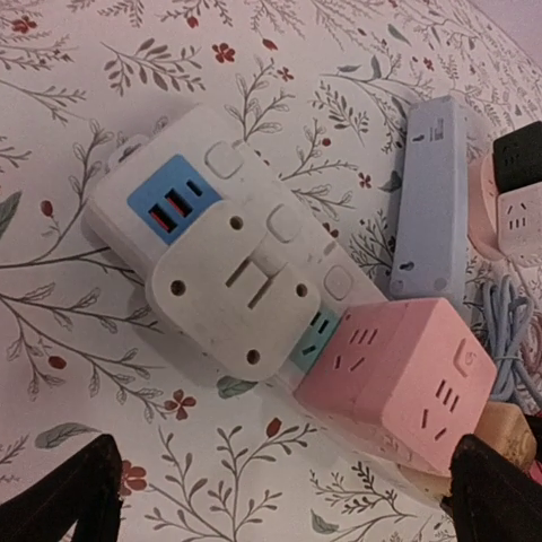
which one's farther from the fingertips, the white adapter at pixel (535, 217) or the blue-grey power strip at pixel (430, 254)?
The white adapter
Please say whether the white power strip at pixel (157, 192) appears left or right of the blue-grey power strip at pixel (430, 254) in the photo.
Left
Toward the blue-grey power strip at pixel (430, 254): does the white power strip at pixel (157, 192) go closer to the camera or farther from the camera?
Farther
